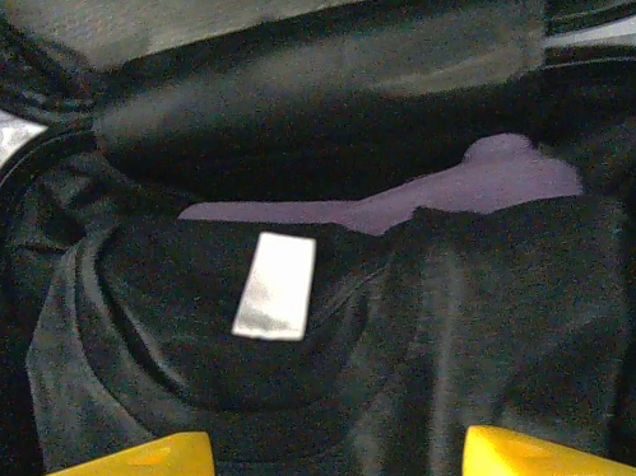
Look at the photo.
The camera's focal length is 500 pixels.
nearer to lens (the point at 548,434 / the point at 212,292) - the point at 548,434
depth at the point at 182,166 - 28.6 centimetres
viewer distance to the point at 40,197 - 29.8 centimetres
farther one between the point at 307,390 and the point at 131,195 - the point at 131,195
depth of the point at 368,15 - 21.8 centimetres
